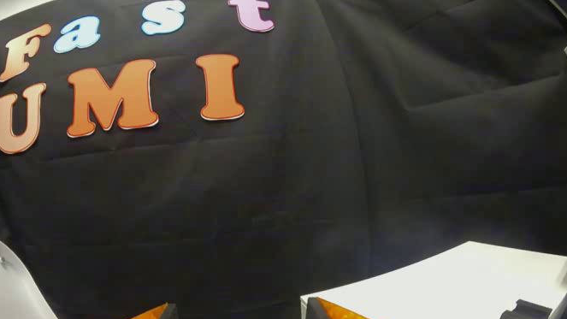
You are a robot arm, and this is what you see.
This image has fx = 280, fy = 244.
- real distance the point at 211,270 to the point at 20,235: 1.025 m
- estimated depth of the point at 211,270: 1.079 m
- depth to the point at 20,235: 0.834 m
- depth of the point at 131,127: 1.034 m
